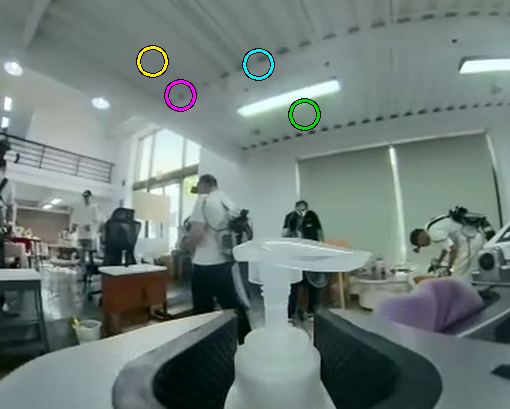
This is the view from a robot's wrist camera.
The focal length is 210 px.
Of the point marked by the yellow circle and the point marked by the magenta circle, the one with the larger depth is the point marked by the magenta circle.
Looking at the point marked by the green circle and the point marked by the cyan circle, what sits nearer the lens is the point marked by the cyan circle.
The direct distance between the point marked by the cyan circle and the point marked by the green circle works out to 4.3 ft.
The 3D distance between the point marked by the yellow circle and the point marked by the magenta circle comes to 2.2 ft.
